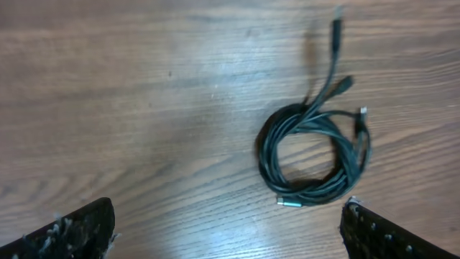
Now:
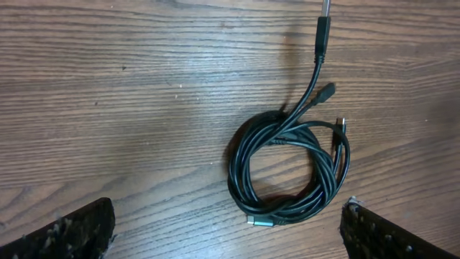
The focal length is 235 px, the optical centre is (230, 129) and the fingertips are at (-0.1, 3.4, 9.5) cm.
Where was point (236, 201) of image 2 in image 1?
[267, 183]
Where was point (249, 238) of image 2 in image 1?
[280, 218]
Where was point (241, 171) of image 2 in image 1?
[269, 157]
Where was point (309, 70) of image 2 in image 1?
[328, 66]
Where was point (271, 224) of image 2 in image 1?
[299, 205]
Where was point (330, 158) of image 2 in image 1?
[351, 145]
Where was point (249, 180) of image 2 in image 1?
[278, 165]
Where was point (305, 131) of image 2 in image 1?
[326, 120]
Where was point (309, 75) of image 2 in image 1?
[327, 71]
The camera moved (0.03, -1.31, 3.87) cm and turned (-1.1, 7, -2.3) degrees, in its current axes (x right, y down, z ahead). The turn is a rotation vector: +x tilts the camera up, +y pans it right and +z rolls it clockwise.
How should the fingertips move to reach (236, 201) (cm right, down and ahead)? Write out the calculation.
In image 1: (267, 183)
Lens distortion: small
With the camera's turn undone = (267, 183) rotated by (1.1, -7, 2.3) degrees = (236, 179)
Parallax in y = 179 - 201 = -22 px
Pixels from centre = 179 - 129 = 50 px
Depth = (focal length * move down - pixels from centre * move ahead) / parallax = (235 * (-1.31) - 50 * 3.87) / (-22) = (-307.85 - 193.5) / (-22) = -501.35 / (-22) = 22.8 cm
Right of the camera = (x - centre x) * depth / focal length = (236 - 230) * 22.8 / 235 = 0.6 cm
Down from the camera = (y - centre y) * depth / focal length = (201 - 129) * 22.8 / 235 = 7.0 cm
Offset = (right, down, depth) - fingertips = (0.6, 7.0, 22.8) - (-0.1, 3.4, 9.5) = (0.7, 3.6, 13.3) cm
Would the fingertips close on that exact spot? no
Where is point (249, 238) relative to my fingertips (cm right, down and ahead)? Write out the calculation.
In image 1: (280, 218)
Lens distortion: small
With the camera's turn undone = (280, 218) rotated by (1.1, -7, 2.3) degrees = (247, 213)
Parallax in y = 213 - 238 = -25 px
Pixels from centre = 213 - 129 = 84 px
Depth = (focal length * move down - pixels from centre * move ahead) / parallax = (235 * (-1.31) - 84 * 3.87) / (-25) = (-307.85 - 325.08) / (-25) = -632.93 / (-25) = 25.3 cm
Right of the camera = (x - centre x) * depth / focal length = (249 - 230) * 25.3 / 235 = 2.0 cm
Down from the camera = (y - centre y) * depth / focal length = (238 - 129) * 25.3 / 235 = 11.7 cm
Offset = (right, down, depth) - fingertips = (2.0, 11.7, 25.3) - (-0.1, 3.4, 9.5) = (2.1, 8.3, 15.8) cm
Would the fingertips close on that exact spot? no
